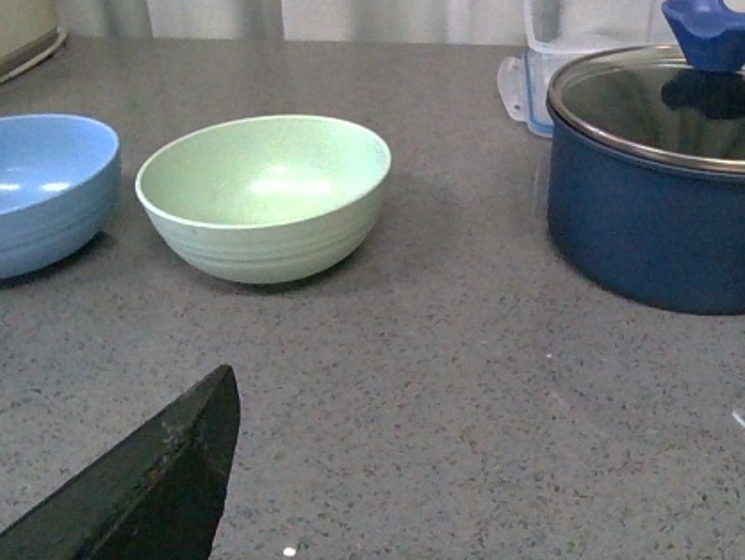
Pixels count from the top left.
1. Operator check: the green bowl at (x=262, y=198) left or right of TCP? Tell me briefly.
It's left for the green bowl.
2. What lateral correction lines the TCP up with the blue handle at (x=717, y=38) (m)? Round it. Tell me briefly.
Estimate: 0.12 metres right.
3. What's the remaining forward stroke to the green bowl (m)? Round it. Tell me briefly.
0.31 metres more.
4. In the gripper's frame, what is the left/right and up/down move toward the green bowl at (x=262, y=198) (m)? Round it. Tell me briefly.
You'd move 0.13 metres left and 0.13 metres down.
